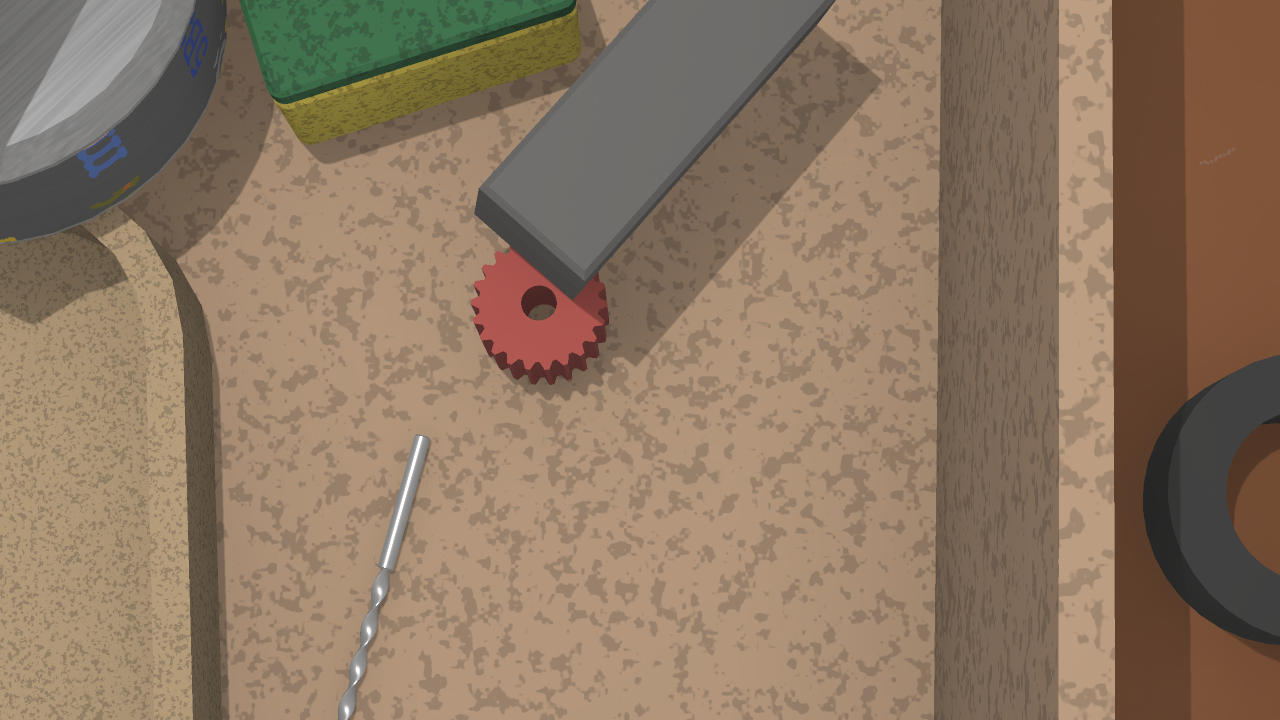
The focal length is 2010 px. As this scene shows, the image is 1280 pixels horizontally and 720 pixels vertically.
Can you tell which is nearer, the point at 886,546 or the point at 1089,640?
the point at 1089,640

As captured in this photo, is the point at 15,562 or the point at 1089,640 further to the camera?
the point at 15,562

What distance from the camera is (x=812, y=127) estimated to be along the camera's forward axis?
1.299 feet

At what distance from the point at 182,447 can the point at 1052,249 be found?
0.544 feet

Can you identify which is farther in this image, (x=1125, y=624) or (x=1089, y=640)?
(x=1125, y=624)

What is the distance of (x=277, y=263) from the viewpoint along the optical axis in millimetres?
392

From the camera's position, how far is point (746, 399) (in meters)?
0.387

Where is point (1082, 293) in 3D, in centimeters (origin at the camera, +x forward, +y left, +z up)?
(27.1, -6.0, 0.9)

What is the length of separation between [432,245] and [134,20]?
7.7 centimetres

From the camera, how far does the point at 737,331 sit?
389mm

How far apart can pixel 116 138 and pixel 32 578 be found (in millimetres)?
90

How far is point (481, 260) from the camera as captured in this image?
0.392 metres

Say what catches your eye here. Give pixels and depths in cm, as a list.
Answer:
- gear (531, 337): 37.1 cm

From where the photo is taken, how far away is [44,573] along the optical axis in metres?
0.379

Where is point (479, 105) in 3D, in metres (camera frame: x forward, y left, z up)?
(0.397, 0.032, 0.050)

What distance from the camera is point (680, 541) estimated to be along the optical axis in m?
0.383

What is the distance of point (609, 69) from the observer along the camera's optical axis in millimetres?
347

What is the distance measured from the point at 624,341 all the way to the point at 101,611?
111 mm
